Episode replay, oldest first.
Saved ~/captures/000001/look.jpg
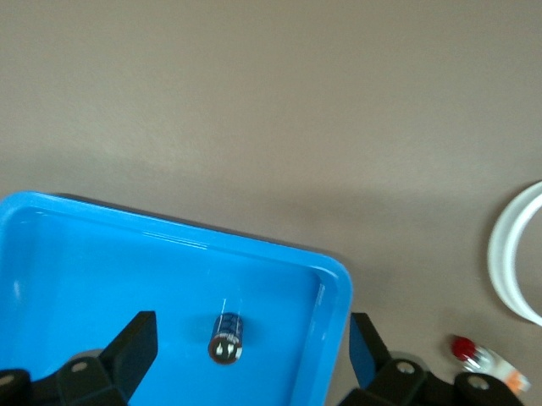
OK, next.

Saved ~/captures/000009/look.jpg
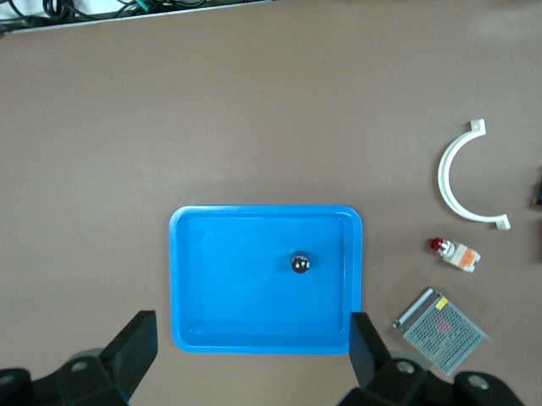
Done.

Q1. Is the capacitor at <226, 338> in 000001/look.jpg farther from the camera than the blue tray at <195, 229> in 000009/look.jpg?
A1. nope

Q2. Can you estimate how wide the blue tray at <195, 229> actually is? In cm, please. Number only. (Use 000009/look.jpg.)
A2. 33.5

